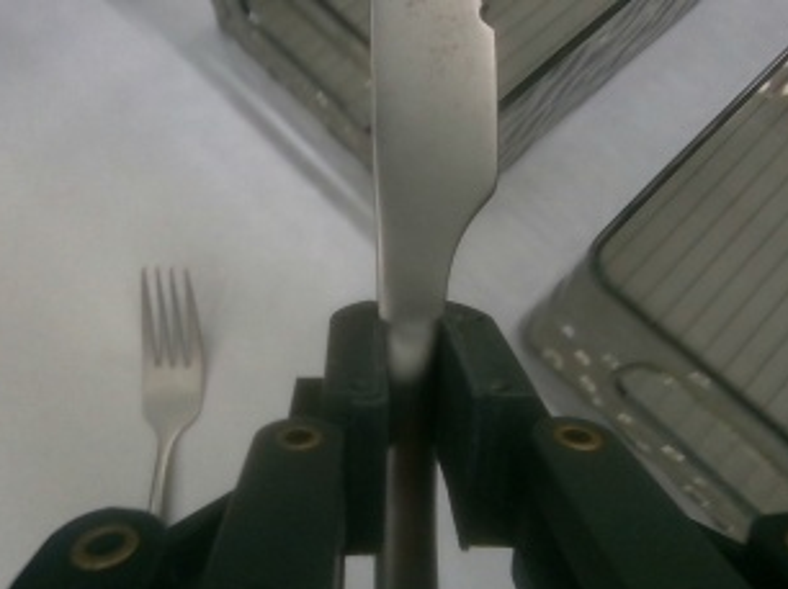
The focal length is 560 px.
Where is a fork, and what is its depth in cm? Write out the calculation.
Pixel: (171, 348)
Edge pixels: (142, 393), (201, 392)
Size in pixels = sqrt((201 - 142)**2 + (393 - 392)**2) = 59 px
Actual size ~ 2.3 cm
Depth = focal length * actual size / size in pixels = 560 * 2.3 / 59 = 21.8 cm
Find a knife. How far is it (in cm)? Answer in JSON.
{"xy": [431, 155], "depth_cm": 9.4}
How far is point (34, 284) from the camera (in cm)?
23.0
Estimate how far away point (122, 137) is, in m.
0.249
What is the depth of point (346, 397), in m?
0.076
